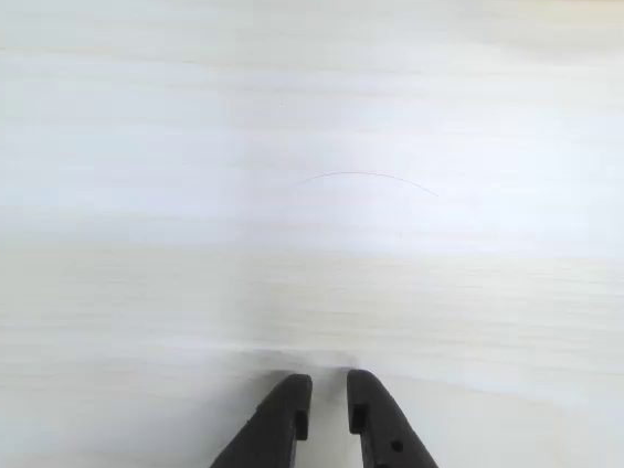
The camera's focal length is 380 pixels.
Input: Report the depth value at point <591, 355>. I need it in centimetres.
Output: Approximately 12.8 cm.
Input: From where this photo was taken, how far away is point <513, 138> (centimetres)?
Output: Approximately 12.9 cm.
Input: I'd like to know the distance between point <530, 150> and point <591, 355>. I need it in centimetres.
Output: Approximately 6.8 cm.
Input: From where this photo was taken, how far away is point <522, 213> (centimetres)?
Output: Approximately 12.8 cm.
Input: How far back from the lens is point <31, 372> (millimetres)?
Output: Approximately 112 mm.
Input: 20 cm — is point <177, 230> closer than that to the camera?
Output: Yes.
